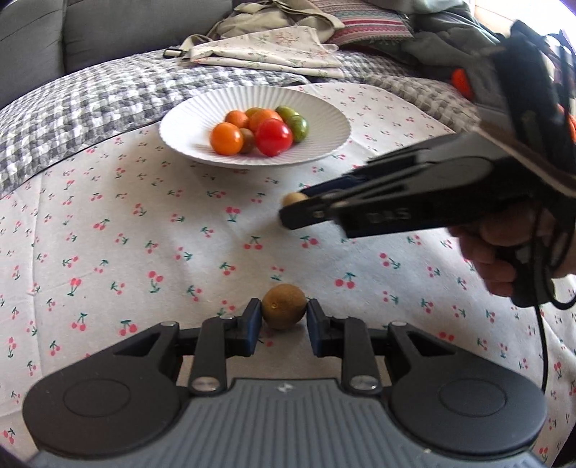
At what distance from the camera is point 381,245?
0.707ft

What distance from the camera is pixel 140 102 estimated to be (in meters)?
0.313

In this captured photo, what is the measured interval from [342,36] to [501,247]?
684 millimetres

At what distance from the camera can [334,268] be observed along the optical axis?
0.199 m

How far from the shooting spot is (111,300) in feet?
0.541

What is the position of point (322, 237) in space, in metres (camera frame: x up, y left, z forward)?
(0.004, -0.032, 0.220)

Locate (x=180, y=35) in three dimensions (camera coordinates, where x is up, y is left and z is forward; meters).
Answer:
(0.630, 0.318, 0.593)

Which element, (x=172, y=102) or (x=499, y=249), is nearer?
(x=499, y=249)

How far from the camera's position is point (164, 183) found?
24.5cm

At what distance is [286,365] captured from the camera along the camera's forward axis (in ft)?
0.490

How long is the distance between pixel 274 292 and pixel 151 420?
0.103 m

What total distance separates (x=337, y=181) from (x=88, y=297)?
0.213 m

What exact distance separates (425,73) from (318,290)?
2.565 ft

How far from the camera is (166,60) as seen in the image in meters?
0.442

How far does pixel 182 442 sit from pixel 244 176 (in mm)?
246

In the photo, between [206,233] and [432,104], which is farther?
[432,104]

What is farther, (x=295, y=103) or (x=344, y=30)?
(x=344, y=30)

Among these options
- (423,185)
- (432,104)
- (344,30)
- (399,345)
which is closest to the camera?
(399,345)

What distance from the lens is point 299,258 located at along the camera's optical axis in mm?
204

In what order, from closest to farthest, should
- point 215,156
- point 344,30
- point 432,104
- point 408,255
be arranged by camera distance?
1. point 408,255
2. point 215,156
3. point 432,104
4. point 344,30

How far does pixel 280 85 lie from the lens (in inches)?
15.77

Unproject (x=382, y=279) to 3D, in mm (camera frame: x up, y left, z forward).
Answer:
(-29, -75, 193)

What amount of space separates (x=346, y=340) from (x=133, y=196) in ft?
0.785
